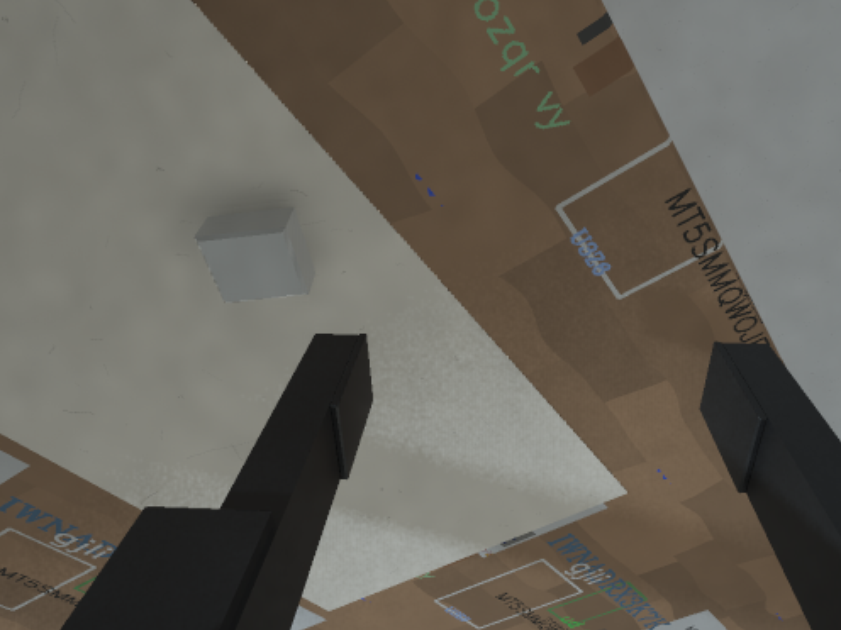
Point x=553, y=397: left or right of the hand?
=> Right for point x=553, y=397.
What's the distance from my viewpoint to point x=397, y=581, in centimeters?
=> Roughly 38.5 cm.
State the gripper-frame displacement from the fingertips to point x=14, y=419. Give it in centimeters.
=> 24.5 cm to the left, 9.9 cm down and 8.4 cm forward from the fingertips.
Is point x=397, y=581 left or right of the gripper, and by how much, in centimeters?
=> I'd say 7.4 cm to the left.
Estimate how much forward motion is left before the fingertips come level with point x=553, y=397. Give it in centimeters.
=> 10.9 cm from the fingertips.
